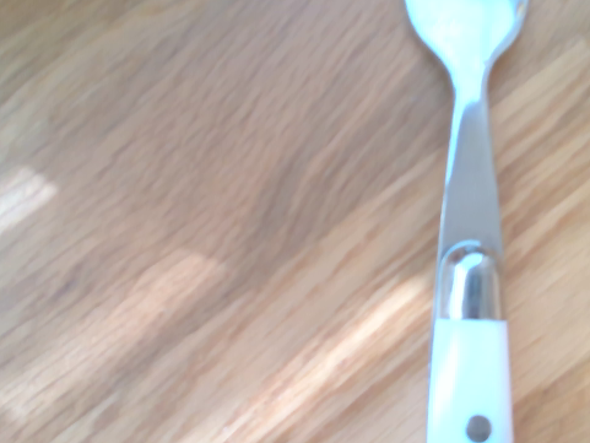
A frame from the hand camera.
Question: What depth does the camera see the fork at (466, 308) at? No need to be exact.
Answer: The range from the camera to the fork at (466, 308) is 14 cm.

Question: How far is the spot at (482, 42) from where the picture was taken? No need to be exact.
Answer: The spot at (482, 42) is at a depth of 14 cm.

Question: How far away does the spot at (382, 98) sit from the point where this was shot? No need to be exact.
Answer: The distance from the camera to the spot at (382, 98) is 15 cm.

Question: Estimate depth: the spot at (453, 68). No need to be exact.
Answer: The picture puts the spot at (453, 68) at a depth of 14 cm.

Question: i need the depth for the spot at (166, 345)
No need to be exact.
Answer: The camera is separated from the spot at (166, 345) by 14 cm.

Question: Estimate the real-world distance between the spot at (453, 68) and the fork at (466, 308). No need to be exact.
Answer: A straight line from the spot at (453, 68) to the fork at (466, 308) would be 5 cm long.

